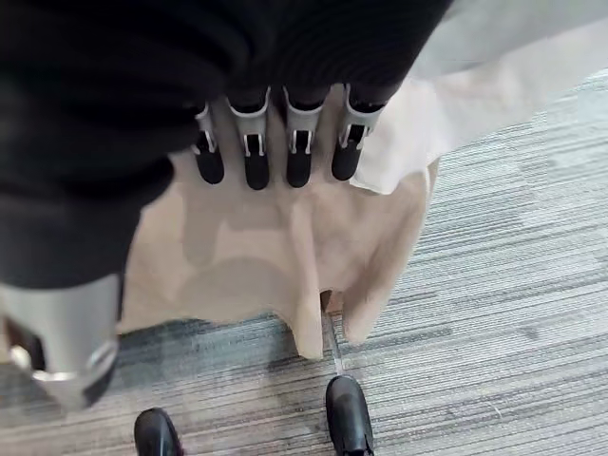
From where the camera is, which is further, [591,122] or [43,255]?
[591,122]

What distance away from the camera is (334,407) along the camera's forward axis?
51.6 cm

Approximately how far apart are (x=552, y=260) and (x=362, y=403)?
472 millimetres

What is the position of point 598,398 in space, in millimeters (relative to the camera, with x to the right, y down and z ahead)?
(527, 269, 513)

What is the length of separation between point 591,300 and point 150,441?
0.83 m

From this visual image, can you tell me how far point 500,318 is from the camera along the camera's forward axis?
0.57m

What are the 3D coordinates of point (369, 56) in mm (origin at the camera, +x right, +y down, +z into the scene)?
(19, -50, 79)

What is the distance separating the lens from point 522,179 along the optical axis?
0.67 meters

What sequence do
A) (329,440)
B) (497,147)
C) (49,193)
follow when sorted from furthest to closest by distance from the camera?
(497,147)
(329,440)
(49,193)

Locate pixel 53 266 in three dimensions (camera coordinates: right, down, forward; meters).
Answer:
(-0.057, 0.005, 0.070)

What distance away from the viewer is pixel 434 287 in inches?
23.66

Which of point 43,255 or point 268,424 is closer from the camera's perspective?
point 43,255

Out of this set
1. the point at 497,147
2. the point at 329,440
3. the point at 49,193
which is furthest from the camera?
the point at 497,147

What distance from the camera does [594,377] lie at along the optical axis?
52.4 centimetres

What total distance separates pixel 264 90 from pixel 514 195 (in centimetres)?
72.5

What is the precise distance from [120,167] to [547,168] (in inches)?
34.60

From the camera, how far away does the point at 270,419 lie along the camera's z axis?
544 mm

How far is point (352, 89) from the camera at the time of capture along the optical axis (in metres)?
0.11

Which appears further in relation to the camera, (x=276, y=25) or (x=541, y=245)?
(x=541, y=245)

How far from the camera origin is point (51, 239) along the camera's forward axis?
6.6 cm

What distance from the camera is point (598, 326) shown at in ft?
1.80

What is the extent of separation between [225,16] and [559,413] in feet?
2.40

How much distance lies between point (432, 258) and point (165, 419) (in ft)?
1.92
